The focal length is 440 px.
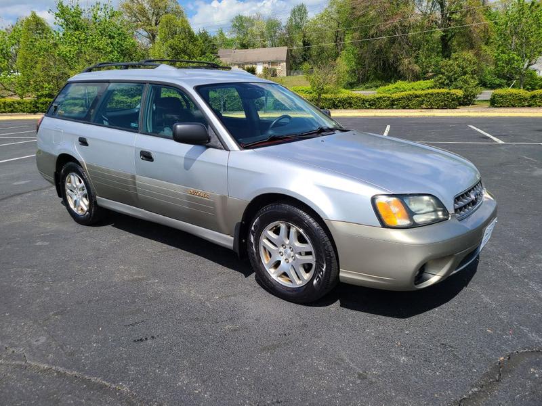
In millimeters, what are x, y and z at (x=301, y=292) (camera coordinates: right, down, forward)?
(229, 666, 3242)

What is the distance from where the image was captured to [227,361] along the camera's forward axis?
266cm

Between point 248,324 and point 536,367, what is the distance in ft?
5.86

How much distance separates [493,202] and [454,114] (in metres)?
19.0

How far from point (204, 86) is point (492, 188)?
187 inches

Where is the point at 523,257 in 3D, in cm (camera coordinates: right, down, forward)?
(234, 51, 406)

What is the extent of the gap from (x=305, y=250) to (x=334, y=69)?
1105 inches

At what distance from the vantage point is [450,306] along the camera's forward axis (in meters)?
3.24

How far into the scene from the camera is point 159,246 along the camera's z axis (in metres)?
4.56

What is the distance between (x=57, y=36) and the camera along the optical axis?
2892 cm

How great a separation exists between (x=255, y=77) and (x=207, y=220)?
1868 millimetres

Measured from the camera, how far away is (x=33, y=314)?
3.24m

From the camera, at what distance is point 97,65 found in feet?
17.7

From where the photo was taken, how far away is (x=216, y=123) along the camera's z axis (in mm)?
3680

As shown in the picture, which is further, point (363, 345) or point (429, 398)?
point (363, 345)

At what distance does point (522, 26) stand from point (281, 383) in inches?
1090

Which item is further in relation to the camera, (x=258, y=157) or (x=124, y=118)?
(x=124, y=118)

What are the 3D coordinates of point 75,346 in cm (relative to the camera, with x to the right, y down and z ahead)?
(-127, 93, 283)

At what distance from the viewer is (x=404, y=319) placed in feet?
10.2

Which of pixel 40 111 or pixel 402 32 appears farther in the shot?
pixel 402 32

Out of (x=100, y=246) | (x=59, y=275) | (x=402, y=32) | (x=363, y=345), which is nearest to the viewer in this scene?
(x=363, y=345)

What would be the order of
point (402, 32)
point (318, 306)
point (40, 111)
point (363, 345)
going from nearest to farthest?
point (363, 345) < point (318, 306) < point (40, 111) < point (402, 32)

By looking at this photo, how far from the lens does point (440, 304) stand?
328 centimetres
